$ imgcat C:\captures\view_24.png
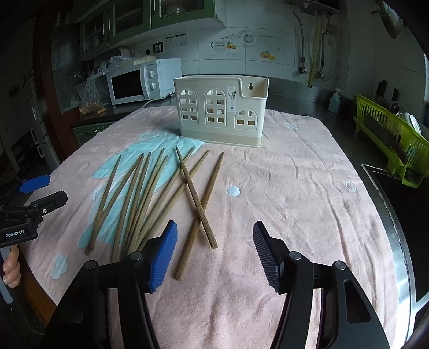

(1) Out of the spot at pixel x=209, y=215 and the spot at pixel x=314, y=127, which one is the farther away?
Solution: Measured from the camera, the farther of the spot at pixel x=209, y=215 and the spot at pixel x=314, y=127 is the spot at pixel x=314, y=127.
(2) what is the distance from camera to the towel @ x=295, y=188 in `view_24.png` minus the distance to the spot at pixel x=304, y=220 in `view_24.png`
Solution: From the camera, the towel @ x=295, y=188 in `view_24.png` is more distant than the spot at pixel x=304, y=220 in `view_24.png` by 4.6 cm.
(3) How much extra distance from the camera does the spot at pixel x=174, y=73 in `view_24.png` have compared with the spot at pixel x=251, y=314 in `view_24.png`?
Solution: The distance from the camera to the spot at pixel x=174, y=73 in `view_24.png` minus the distance to the spot at pixel x=251, y=314 in `view_24.png` comes out to 74.8 cm.
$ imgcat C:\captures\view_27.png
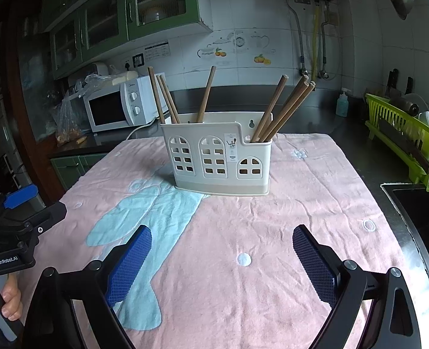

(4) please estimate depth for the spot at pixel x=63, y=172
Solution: The camera depth at the spot at pixel x=63, y=172 is 94.1 cm.
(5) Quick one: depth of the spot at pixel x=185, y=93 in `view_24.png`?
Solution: The distance from the camera to the spot at pixel x=185, y=93 in `view_24.png` comes out to 30.3 cm.
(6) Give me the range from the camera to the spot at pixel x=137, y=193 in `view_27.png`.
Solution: The distance between the lens and the spot at pixel x=137, y=193 in `view_27.png` is 39.0 cm.
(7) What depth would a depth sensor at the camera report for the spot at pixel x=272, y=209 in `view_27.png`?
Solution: From the look of it, the spot at pixel x=272, y=209 in `view_27.png` is 30.4 cm from the camera.
